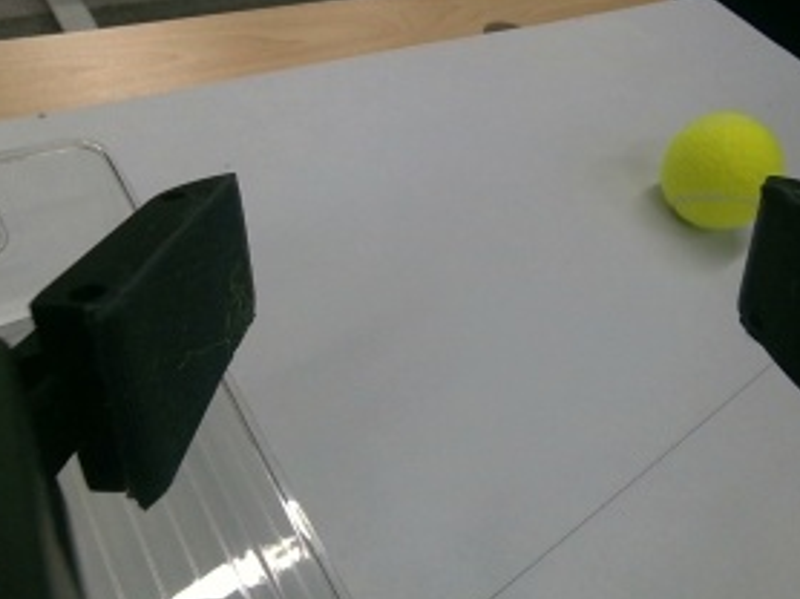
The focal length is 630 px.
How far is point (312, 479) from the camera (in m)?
0.22
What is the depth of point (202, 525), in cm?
20.4
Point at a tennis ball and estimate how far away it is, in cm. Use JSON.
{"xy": [723, 154], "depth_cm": 33.7}
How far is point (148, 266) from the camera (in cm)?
7.3
